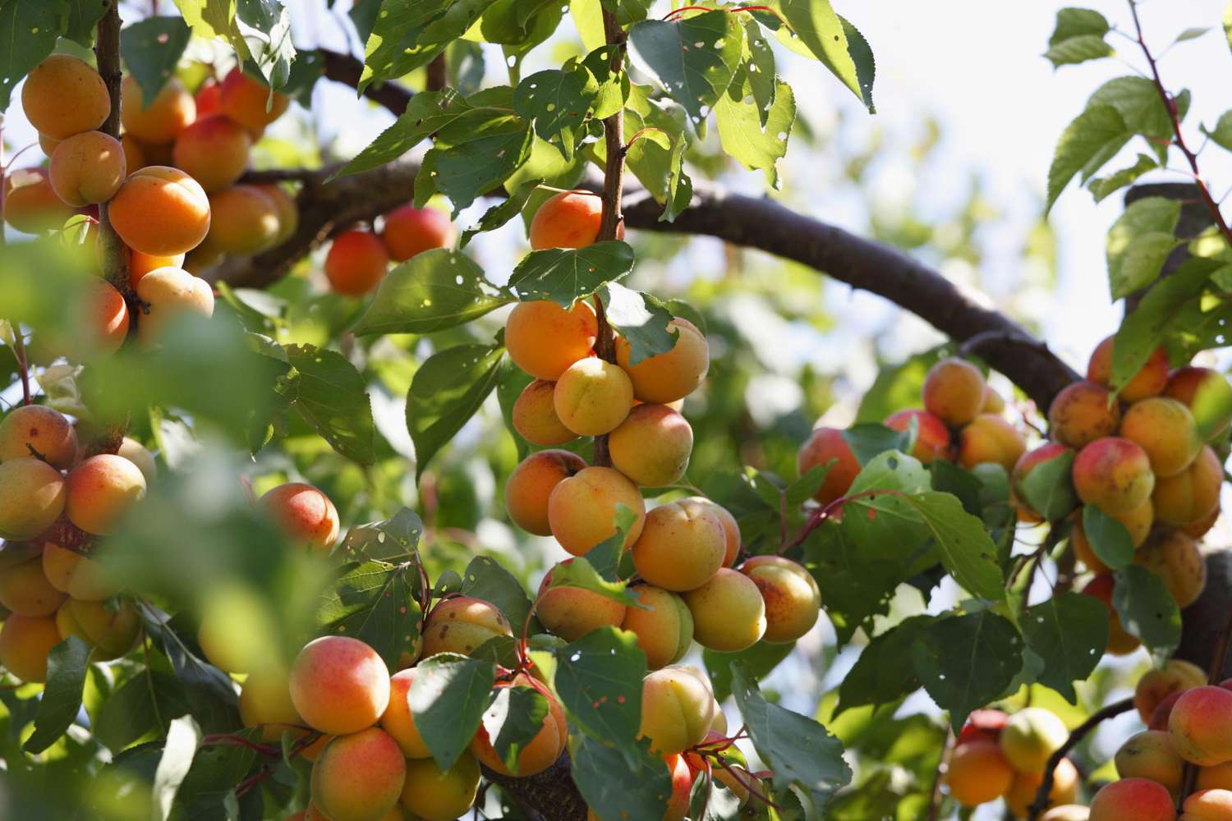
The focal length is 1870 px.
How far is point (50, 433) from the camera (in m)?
0.787
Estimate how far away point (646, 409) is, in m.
0.783
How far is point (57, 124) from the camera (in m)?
0.774
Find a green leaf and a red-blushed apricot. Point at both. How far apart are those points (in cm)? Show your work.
Green leaf: pixel (431, 295), depth ≈ 84.4 cm
Red-blushed apricot: pixel (339, 685), depth ≈ 69.5 cm
Difference across the image ≈ 15.5 cm
Depth difference = 84.4 − 69.5 = 14.9 cm
Straight-line distance = √(difference across the image² + depth difference²) = √(15.5² + 14.9²) = 21.5 cm
